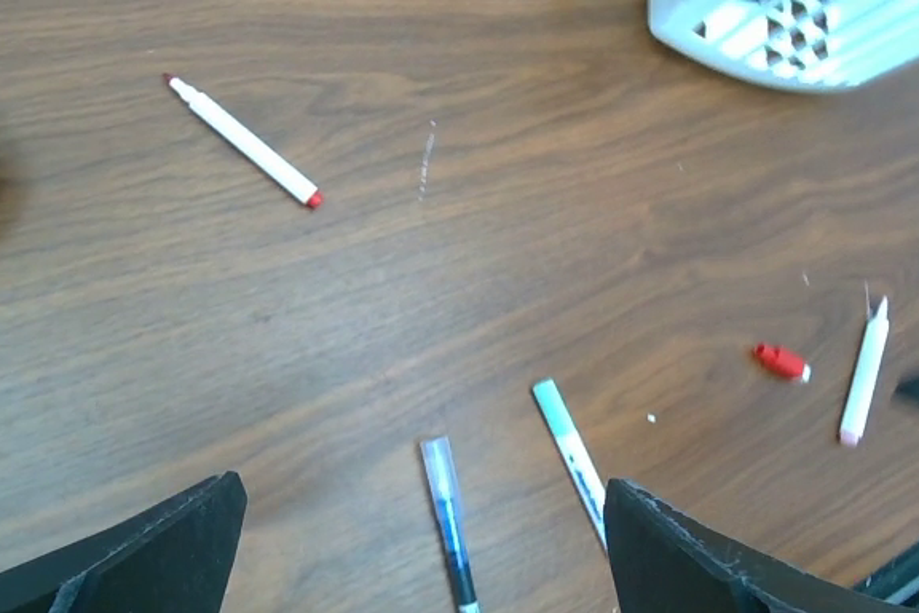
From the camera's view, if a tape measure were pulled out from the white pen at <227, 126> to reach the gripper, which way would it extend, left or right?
right
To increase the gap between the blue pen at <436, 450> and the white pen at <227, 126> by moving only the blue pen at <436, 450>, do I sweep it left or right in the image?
right
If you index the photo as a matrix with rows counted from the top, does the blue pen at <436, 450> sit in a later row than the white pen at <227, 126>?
yes
